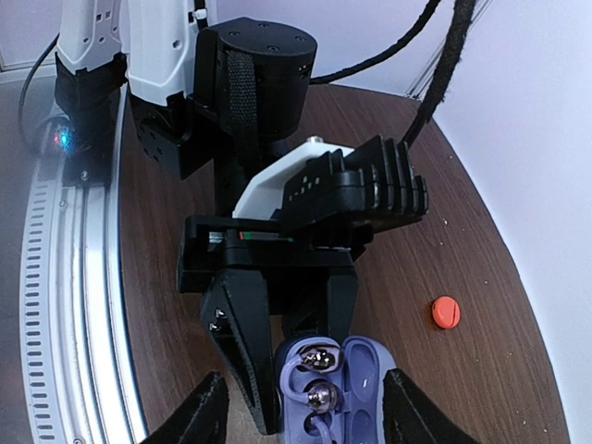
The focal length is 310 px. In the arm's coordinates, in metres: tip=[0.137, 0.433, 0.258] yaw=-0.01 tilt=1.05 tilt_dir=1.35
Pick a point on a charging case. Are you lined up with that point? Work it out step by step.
Charging case: at (344, 418)
Going straight down, the gripper lands at: (283, 391)
Error right in the picture ≈ 0.027 m
Error up in the picture ≈ -0.012 m
Picture right, in the arm's axes = (cos(yaw), sin(yaw)) = (cos(-0.01), sin(-0.01)) = (1.000, -0.010)
Picture up, in the arm's axes = (-sin(yaw), cos(yaw)) = (0.010, 1.000)
Move = error right * picture right + error up * picture up = 0.027 * (1.000, -0.010) + (-0.012) * (0.010, 1.000) = (0.027, -0.012) m
New position = tip + move = (0.137, 0.433) + (0.027, -0.012) = (0.164, 0.421) m
Distance to move = sqrt(0.027^2 + (-0.012)^2) = 0.030 m
Lined up (within 0.02 m)? 0.030 >= 0.02, so no
